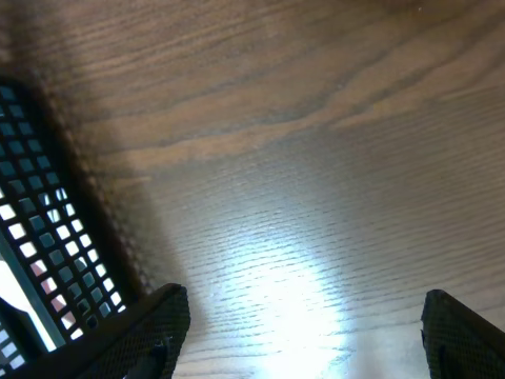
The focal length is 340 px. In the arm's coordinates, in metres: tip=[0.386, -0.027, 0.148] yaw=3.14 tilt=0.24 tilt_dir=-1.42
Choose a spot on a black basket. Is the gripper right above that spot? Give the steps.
Black basket: pixel (36, 208)
Going straight down, the gripper lands at: (312, 193)
Error right in the picture ≈ -0.174 m
Error up in the picture ≈ -0.002 m
Picture right, in the arm's axes = (cos(yaw), sin(yaw)) = (cos(3.14), sin(3.14)) = (-1.000, 0.002)
Picture up, in the arm's axes = (-sin(yaw), cos(yaw)) = (-0.002, -1.000)
Move = error right × picture right + error up × picture up = -0.174 × (-1.000, 0.002) + (-0.002) × (-0.002, -1.000) = (0.174, 0.002) m
New position = tip + move = (0.386, -0.027) + (0.174, 0.002) = (0.560, -0.025) m
Length of the move = √(0.174² + 0.002²) = 0.174 m
Lined up (within 0.02 m)? 0.174 ≥ 0.02, so no
